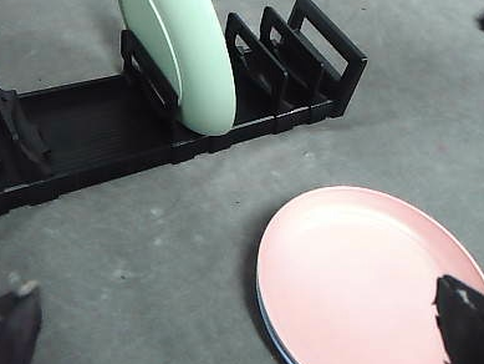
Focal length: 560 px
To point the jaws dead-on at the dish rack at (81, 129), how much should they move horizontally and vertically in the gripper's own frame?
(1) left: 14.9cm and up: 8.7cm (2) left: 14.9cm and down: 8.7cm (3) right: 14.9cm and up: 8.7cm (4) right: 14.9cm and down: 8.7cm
2
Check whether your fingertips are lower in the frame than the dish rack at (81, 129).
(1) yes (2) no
1
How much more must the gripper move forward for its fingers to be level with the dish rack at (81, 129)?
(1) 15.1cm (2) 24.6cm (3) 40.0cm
3
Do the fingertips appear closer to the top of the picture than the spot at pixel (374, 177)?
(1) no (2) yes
1
